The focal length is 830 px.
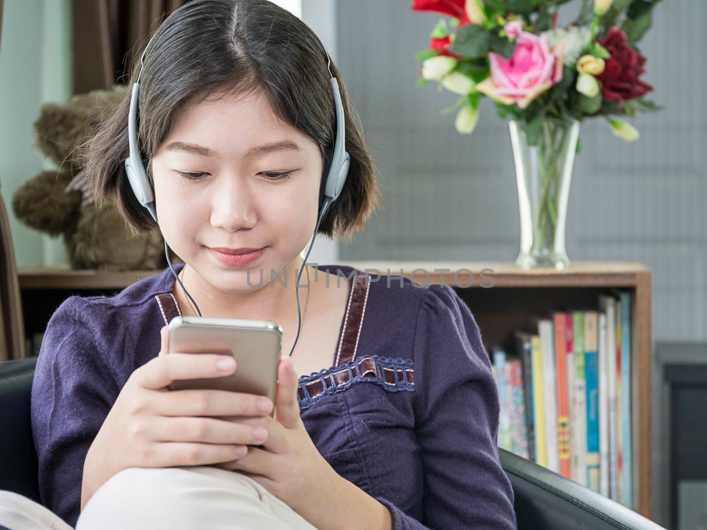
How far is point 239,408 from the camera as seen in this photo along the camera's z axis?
627 millimetres

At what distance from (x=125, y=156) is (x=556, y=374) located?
1.01m

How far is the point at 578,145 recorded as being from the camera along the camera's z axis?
64.4 inches

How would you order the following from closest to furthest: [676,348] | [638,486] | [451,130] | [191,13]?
[191,13] < [638,486] < [676,348] < [451,130]

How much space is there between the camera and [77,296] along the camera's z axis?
0.92m

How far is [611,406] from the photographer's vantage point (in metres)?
1.59

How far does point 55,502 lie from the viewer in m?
0.85

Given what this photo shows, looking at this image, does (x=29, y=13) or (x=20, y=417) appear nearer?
(x=20, y=417)

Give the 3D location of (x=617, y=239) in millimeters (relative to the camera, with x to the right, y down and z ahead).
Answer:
(719, -69, 2240)

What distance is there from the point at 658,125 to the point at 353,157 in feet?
4.94

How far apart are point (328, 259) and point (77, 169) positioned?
0.68 meters

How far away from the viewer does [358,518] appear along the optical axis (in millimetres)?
722

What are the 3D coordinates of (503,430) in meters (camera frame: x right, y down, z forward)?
(0.30, 0.33, 1.63)

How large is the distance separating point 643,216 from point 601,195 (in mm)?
127

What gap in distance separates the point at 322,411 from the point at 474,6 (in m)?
0.93

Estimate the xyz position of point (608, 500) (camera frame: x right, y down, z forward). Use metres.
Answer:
(0.28, 0.26, 0.89)

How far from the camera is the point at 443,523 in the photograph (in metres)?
0.86

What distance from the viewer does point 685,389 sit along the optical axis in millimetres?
1558

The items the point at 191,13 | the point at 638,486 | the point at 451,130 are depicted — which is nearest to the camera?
the point at 191,13

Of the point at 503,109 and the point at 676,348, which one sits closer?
the point at 503,109

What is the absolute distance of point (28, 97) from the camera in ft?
6.41

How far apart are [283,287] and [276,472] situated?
32cm

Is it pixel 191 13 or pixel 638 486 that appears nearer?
pixel 191 13
